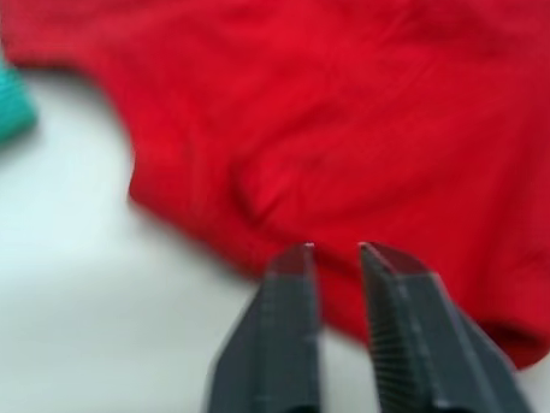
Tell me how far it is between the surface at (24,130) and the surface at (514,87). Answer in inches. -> 6.9 in
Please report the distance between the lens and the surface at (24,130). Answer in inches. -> 7.0 in
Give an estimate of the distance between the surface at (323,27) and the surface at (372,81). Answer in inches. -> 1.6 in
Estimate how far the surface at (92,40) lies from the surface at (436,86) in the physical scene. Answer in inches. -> 5.3 in
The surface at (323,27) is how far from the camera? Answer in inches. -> 7.7 in
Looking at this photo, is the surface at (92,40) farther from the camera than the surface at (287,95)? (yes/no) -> Yes
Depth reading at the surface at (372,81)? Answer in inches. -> 6.7 in
